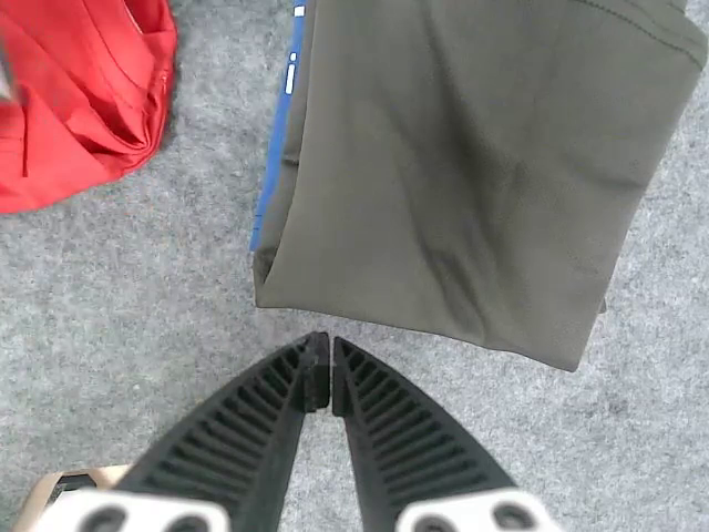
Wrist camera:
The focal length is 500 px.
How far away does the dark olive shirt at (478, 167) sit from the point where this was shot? The distance between the lens and the dark olive shirt at (478, 167) is 20.8 centimeters.
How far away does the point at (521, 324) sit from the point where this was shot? The distance between the lens and the point at (521, 324) is 21.3 centimeters.
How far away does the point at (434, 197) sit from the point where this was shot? The distance between the lens and the point at (434, 197) is 21.8 centimeters.
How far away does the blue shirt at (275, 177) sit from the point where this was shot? The distance between the lens and the blue shirt at (275, 177) is 22.7 centimeters.
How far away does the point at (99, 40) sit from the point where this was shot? The distance between the lens and the point at (99, 40) is 21.7 centimeters.
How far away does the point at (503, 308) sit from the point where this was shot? The distance between the lens and the point at (503, 308) is 21.8 centimeters.
